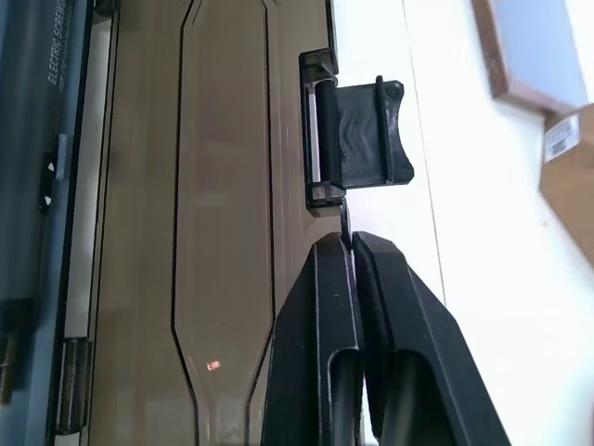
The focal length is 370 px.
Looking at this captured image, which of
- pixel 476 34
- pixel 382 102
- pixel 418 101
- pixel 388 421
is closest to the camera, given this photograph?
pixel 388 421

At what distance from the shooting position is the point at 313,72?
0.376 feet

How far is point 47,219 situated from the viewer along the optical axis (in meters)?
0.12

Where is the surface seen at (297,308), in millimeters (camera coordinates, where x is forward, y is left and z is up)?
(67, 0, -16)

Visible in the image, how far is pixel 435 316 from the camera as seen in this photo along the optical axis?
65 mm

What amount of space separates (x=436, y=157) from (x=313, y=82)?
8.10 inches

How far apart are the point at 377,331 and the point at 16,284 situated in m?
0.10

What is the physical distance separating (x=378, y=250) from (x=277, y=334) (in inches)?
1.23

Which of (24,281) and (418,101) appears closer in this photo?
(24,281)

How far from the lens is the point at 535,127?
0.43 m

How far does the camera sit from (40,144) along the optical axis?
0.12 meters

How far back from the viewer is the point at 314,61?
0.375 feet

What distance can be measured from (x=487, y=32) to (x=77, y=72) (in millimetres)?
395

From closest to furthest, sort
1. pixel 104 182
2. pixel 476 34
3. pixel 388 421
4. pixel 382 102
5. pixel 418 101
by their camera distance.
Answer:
1. pixel 388 421
2. pixel 382 102
3. pixel 104 182
4. pixel 418 101
5. pixel 476 34

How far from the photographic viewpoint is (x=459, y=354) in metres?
0.06

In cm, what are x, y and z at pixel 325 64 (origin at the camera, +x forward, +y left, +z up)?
(11.5, -1.0, 5.0)

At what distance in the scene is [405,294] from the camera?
67 millimetres

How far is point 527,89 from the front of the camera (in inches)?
15.71

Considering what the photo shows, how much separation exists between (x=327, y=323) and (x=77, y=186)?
0.365 ft

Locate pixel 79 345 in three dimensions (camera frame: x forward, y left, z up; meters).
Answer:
(0.119, 0.071, -0.040)

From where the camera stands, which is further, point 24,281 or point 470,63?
point 470,63

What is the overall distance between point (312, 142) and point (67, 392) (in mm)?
109

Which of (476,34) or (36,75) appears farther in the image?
(476,34)
